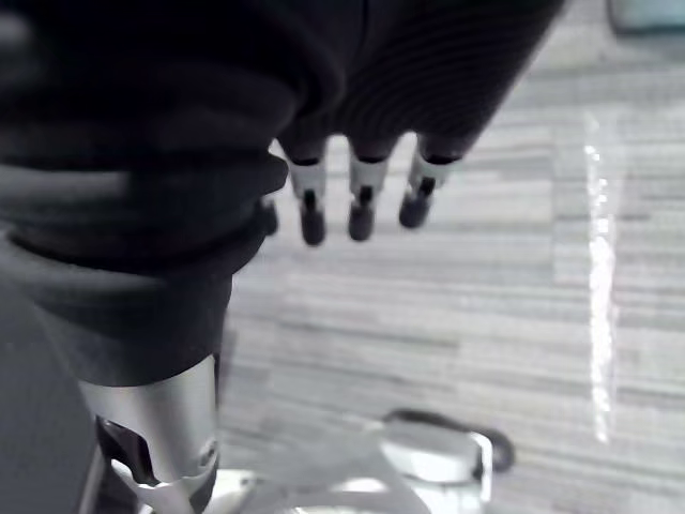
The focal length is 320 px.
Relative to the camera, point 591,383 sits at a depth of 48 centimetres.
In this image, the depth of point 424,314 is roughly 59 centimetres.
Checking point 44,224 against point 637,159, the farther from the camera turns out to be point 637,159.
